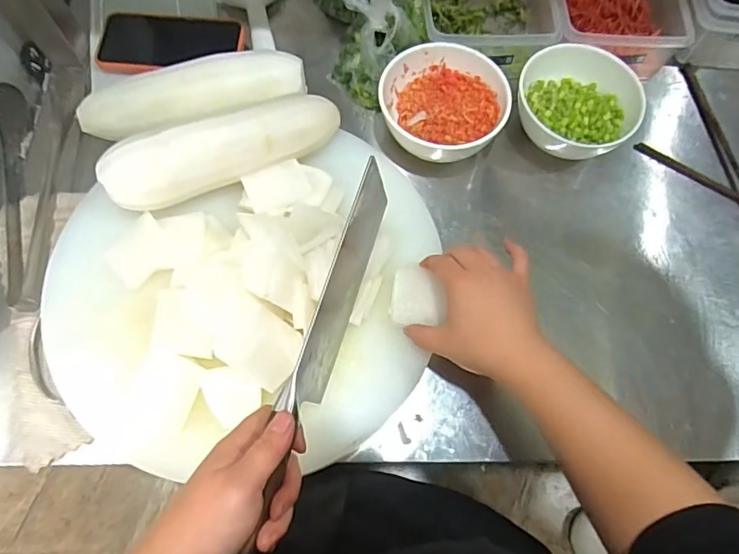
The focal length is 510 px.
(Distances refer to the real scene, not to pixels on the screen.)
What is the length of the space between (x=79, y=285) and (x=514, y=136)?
487mm

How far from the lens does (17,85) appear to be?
0.621m

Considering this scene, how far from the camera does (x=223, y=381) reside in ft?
1.430

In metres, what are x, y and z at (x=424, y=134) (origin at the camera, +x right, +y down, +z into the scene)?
(0.060, -0.155, 0.547)

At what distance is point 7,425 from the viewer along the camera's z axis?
477mm

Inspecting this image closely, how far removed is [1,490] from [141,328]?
1101 mm

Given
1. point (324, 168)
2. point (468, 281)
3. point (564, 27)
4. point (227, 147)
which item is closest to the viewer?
point (468, 281)

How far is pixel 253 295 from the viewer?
0.437m

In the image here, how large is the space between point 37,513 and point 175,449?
1.046 m

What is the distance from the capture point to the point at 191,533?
288mm

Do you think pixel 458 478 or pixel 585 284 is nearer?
pixel 585 284

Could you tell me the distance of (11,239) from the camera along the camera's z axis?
1.715 feet

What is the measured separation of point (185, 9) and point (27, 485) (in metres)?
1.160

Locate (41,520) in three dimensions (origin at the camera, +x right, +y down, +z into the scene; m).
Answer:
(-0.750, 0.559, 1.190)

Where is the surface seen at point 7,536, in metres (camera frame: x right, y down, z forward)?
(-0.820, 0.589, 1.180)

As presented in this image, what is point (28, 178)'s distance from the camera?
0.577 meters

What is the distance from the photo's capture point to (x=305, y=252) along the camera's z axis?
47.1 cm

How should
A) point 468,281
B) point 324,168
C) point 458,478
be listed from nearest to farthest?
point 468,281
point 324,168
point 458,478

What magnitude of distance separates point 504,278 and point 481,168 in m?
0.202

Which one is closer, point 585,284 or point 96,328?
point 96,328

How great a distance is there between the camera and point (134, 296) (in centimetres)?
47.3

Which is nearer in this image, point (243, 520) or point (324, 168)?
point (243, 520)

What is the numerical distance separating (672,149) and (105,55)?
0.705 meters
